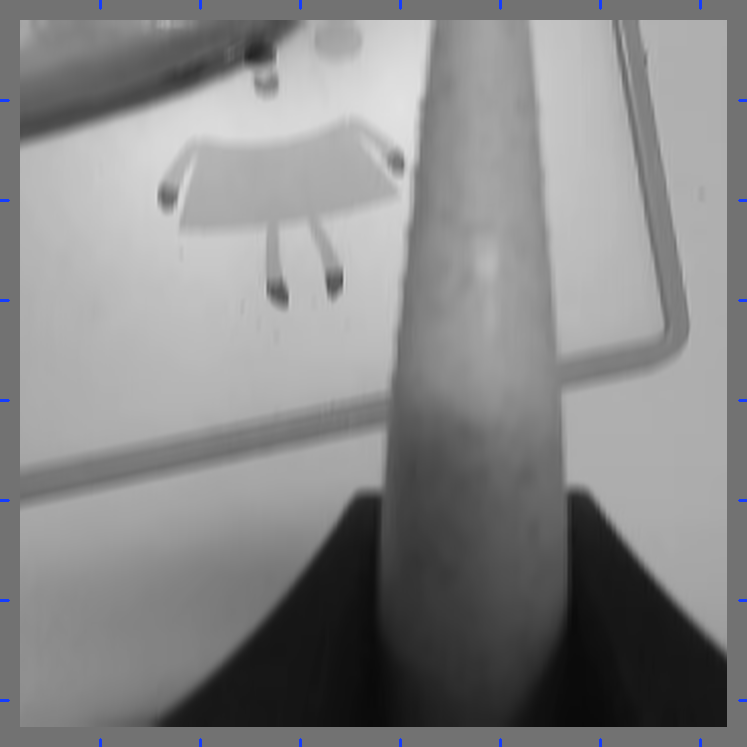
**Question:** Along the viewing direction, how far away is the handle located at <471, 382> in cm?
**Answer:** approx. 8.8 centimetres

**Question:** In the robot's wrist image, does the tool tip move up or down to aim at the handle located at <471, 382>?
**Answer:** up

